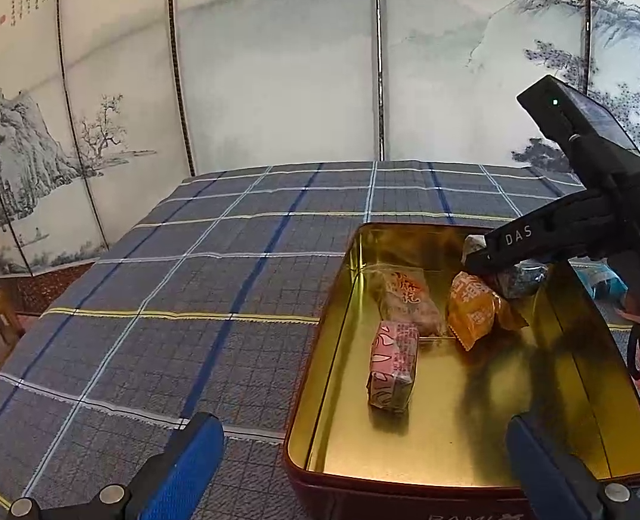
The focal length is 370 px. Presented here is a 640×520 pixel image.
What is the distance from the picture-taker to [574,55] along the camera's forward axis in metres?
0.606

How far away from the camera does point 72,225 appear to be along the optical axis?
3.732 feet

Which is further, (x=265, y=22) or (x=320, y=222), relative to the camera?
(x=265, y=22)

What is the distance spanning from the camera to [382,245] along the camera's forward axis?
321mm

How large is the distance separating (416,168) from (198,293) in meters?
0.470

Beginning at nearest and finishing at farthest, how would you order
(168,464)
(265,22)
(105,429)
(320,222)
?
1. (168,464)
2. (105,429)
3. (320,222)
4. (265,22)

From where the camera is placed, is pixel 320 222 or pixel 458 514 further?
pixel 320 222

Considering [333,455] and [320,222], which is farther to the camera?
[320,222]

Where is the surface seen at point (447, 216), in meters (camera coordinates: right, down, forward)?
(0.162, -0.060, 0.454)

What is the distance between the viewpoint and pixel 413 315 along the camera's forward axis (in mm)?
259

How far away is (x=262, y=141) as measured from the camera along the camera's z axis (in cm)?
86.3

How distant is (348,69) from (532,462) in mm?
829

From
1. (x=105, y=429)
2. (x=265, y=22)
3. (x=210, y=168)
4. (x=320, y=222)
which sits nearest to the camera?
(x=105, y=429)

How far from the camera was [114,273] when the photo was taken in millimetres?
420

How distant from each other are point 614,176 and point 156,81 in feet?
3.258

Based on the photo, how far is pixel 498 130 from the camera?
2.460 ft

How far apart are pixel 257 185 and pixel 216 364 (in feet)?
1.421

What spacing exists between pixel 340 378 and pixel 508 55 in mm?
797

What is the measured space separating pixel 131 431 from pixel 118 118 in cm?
98.6

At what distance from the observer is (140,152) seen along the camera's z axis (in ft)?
3.099

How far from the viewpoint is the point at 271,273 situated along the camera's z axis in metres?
0.367

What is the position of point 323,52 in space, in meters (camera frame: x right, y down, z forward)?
(-0.006, -0.471, 0.735)

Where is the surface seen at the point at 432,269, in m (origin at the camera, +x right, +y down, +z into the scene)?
(0.100, 0.007, 0.319)
